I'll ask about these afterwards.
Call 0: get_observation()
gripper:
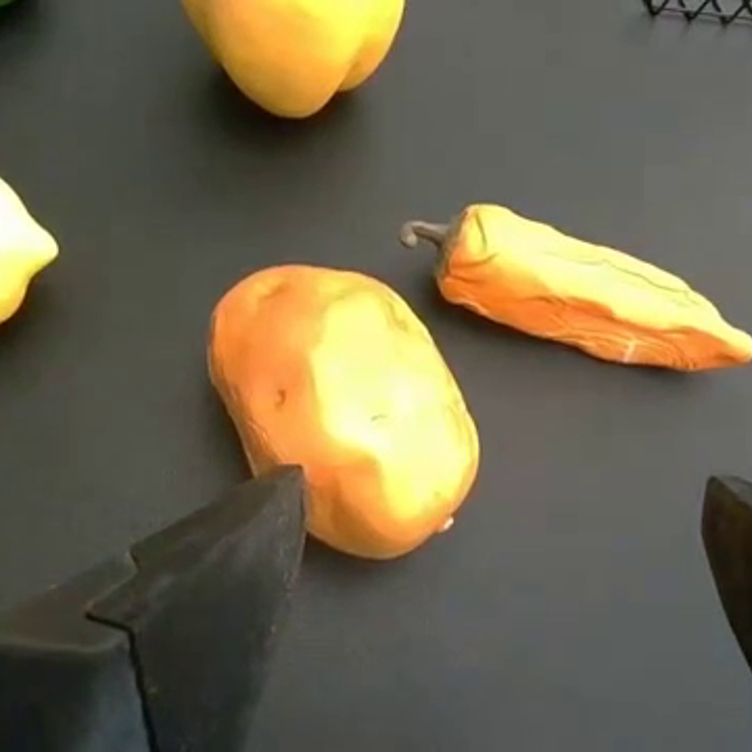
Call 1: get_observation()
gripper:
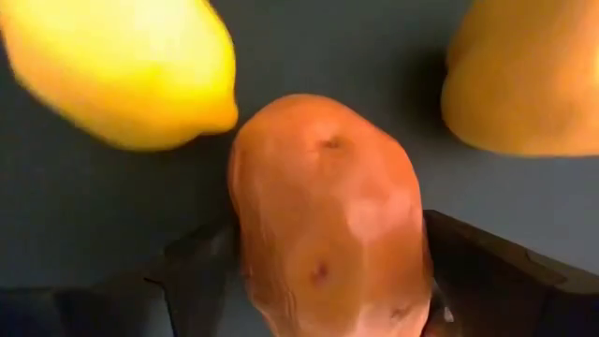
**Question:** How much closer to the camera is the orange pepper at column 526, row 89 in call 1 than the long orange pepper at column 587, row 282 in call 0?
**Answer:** 14.5 centimeters

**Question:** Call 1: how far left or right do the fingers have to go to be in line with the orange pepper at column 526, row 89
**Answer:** 6.1 centimeters to the right

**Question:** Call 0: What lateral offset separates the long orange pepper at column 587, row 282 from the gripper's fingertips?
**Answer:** 3.8 centimeters to the right

